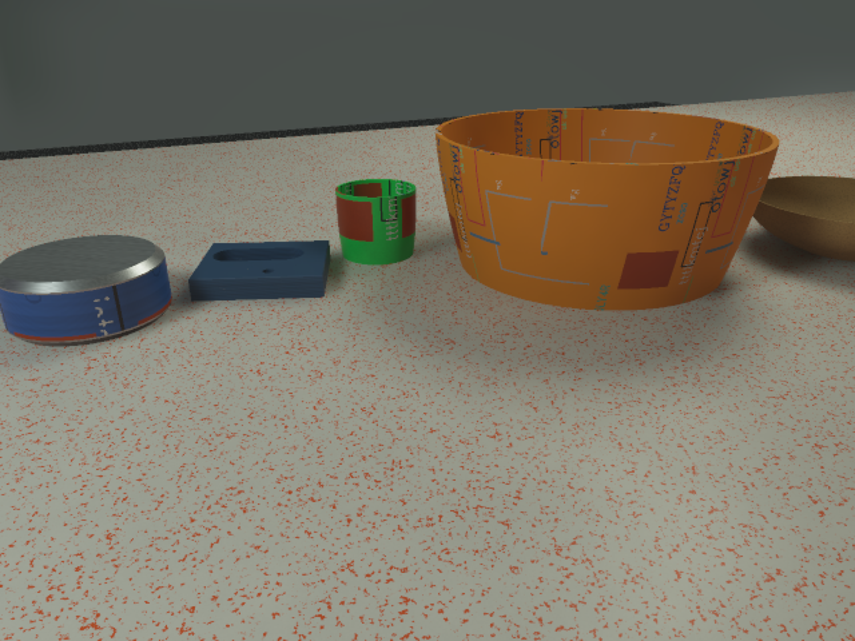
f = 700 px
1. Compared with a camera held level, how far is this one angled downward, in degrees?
24
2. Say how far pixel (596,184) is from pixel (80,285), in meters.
0.260
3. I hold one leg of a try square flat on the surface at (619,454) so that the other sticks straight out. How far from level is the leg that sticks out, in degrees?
90
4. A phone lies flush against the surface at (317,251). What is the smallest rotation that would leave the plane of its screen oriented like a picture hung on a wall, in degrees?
90
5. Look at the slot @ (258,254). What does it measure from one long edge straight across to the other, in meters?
0.024
